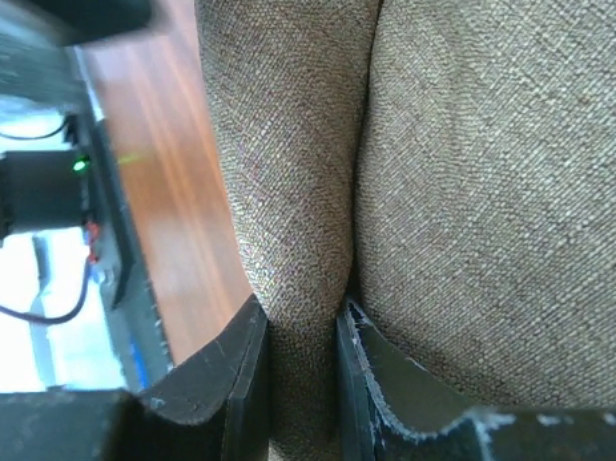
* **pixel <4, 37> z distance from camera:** 3.1in
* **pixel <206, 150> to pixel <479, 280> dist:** 6.1in
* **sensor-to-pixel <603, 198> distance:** 3.5in
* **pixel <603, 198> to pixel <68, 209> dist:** 15.2in
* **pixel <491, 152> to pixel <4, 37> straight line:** 3.5in
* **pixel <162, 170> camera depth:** 11.5in
